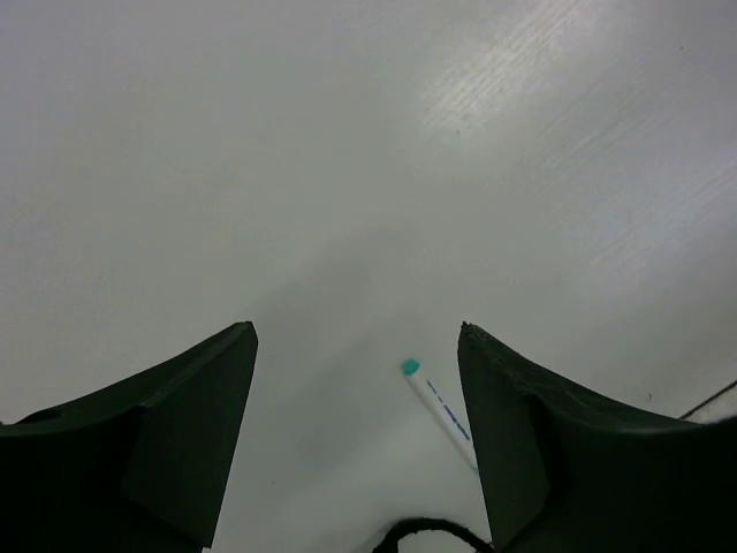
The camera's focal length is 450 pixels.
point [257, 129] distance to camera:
12 inches
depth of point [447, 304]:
12 inches
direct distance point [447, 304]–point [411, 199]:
3 inches
